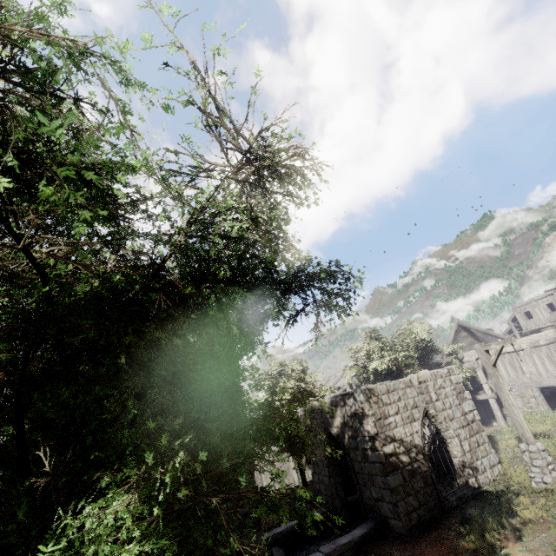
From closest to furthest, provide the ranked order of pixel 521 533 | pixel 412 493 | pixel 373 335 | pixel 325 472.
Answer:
1. pixel 521 533
2. pixel 412 493
3. pixel 325 472
4. pixel 373 335

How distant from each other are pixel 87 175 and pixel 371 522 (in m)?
13.9

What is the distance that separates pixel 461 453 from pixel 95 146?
15297mm

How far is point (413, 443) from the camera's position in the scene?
35.7 feet

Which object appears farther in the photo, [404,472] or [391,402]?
[391,402]

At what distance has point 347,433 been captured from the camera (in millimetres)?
11844

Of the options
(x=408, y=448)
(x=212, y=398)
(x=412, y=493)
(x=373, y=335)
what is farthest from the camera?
(x=373, y=335)

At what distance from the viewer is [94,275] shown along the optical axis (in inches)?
112

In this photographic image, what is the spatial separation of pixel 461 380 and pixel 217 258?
14280 mm

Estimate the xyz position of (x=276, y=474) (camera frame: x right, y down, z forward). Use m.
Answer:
(-0.01, 2.20, 3.11)

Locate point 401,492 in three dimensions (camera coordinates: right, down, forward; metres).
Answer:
(4.37, 7.55, 9.80)

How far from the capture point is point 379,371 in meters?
21.3

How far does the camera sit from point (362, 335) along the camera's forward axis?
2402 centimetres

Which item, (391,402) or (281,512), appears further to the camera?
(391,402)

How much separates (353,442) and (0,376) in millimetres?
12120

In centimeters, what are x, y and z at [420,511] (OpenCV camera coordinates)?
(497, 817, 973)

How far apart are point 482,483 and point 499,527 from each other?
4249 mm

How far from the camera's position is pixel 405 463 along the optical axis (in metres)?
10.4

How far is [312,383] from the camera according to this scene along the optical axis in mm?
20219

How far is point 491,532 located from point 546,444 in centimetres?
756

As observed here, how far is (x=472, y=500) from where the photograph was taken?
10.4 m

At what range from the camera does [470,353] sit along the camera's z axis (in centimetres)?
2327

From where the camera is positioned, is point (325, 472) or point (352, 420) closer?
point (352, 420)
